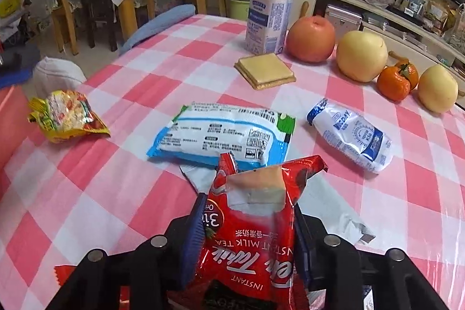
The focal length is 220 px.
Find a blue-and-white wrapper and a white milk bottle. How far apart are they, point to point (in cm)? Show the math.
Blue-and-white wrapper: pixel (225, 135), depth ≈ 16.1 cm
White milk bottle: pixel (270, 13), depth ≈ 25.5 cm
Gap across the image ≈ 17.2 cm
Depth gap = 25.5 − 16.1 = 9.4 cm
Total distance = √(gap across the image² + depth gap²) = √(17.2² + 9.4²) = 19.6 cm
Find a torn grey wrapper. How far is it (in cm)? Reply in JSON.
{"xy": [340, 218], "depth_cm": 13.6}
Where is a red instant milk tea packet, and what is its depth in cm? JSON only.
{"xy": [257, 250], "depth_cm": 8.8}
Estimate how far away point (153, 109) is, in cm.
22.1
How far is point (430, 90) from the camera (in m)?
0.261
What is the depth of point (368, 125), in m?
0.202
